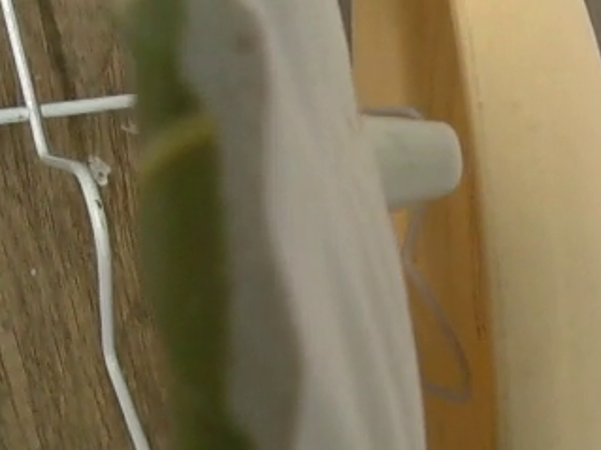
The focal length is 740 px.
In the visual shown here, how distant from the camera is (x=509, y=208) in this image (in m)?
0.09

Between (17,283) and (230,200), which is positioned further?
(17,283)

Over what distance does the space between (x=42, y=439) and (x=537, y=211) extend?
0.582 feet

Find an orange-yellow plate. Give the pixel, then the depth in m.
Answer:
(520, 249), 0.091 m

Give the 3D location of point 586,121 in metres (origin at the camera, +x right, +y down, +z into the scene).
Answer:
(0.040, -0.014, 0.099)

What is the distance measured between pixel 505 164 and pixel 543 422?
0.03 meters

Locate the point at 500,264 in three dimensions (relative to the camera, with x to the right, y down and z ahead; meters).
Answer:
(0.025, 0.005, 0.091)

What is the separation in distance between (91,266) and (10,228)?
0.03 meters

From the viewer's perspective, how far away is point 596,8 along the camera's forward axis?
1.233 feet

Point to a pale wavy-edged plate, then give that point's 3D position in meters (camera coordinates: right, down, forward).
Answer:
(300, 381), at (0.000, 0.012, 0.058)

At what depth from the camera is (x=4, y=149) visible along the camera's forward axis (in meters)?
0.21

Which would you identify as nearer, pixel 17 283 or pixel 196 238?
pixel 196 238

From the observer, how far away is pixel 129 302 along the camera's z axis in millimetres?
234

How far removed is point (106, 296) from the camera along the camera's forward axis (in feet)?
0.75

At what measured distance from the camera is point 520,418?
0.09 m

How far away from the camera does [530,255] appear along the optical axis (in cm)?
9.1

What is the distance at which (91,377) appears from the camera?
227 millimetres

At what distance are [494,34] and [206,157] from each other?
2.12 inches
